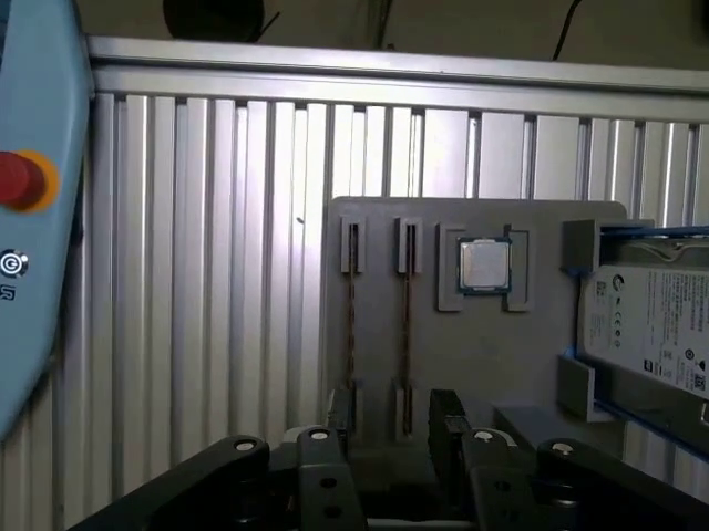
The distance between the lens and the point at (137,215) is 29.1 cm.
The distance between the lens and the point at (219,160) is 29.3 cm.
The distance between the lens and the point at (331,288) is 29.3 cm.
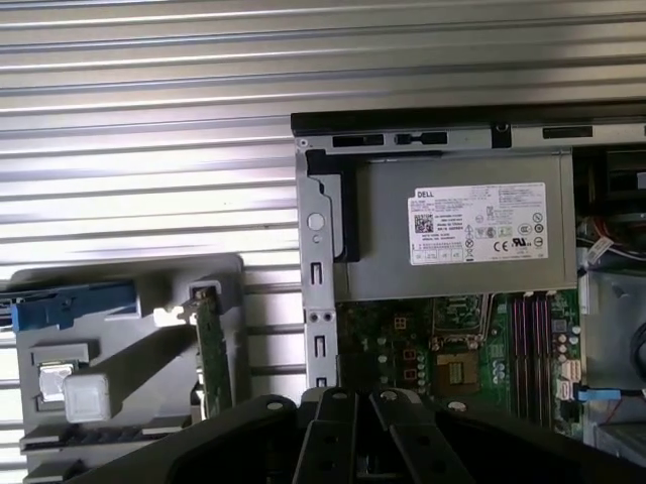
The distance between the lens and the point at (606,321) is 37.8 cm.
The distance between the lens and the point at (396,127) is 20.9 cm.
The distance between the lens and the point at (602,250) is 33.9 cm.
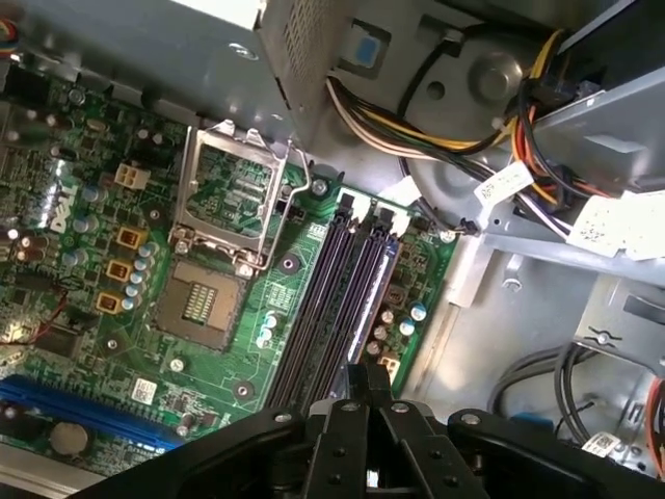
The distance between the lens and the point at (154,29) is 9.3 cm.
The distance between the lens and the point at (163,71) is 14.0 cm.
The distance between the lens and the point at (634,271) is 10.8 cm.
